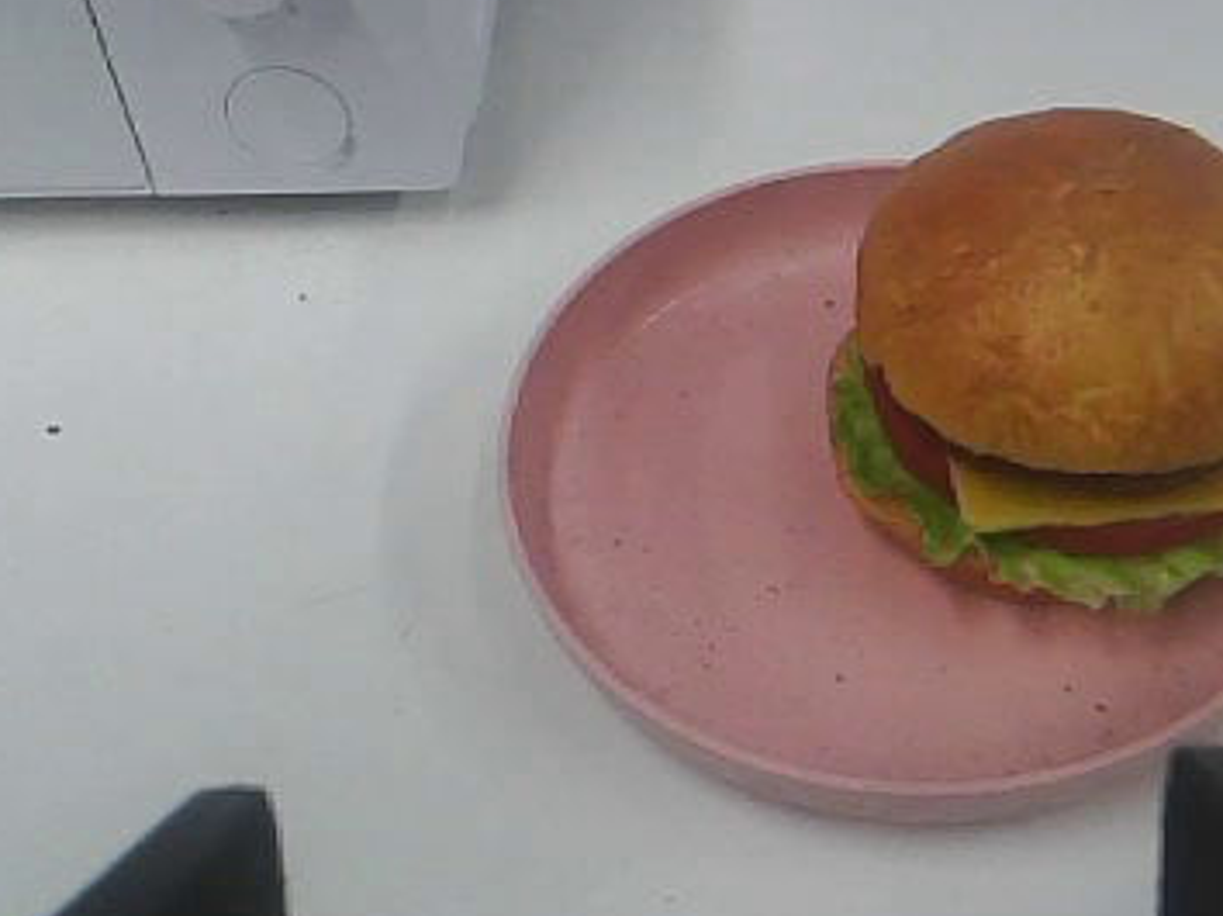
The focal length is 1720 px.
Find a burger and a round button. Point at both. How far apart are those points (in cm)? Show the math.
Burger: at (1069, 368), depth ≈ 38.0 cm
Round button: at (288, 115), depth ≈ 49.6 cm
Offset across the image ≈ 21.3 cm
Depth offset = 49.6 - 38.0 = 11.6 cm
Straight-line distance = √(offset across the image² + depth offset²) = √(21.3² + 11.6²) = 24.3 cm
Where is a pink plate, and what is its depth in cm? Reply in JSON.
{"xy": [703, 565], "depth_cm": 45.1}
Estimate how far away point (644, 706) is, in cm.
39.9
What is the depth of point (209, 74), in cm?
48.5
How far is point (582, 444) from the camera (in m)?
0.474
